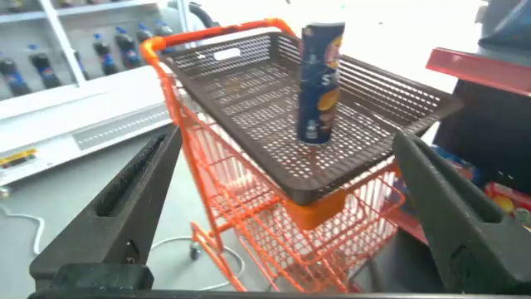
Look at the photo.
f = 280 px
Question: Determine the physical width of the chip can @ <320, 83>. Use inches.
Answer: It's about 2.3 inches across.

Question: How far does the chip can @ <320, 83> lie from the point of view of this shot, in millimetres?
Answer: The camera is 415 millimetres from the chip can @ <320, 83>.

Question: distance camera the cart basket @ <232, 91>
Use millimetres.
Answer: Maybe 646 millimetres.

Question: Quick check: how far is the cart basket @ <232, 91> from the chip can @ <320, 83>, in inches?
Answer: Roughly 11.2 inches.

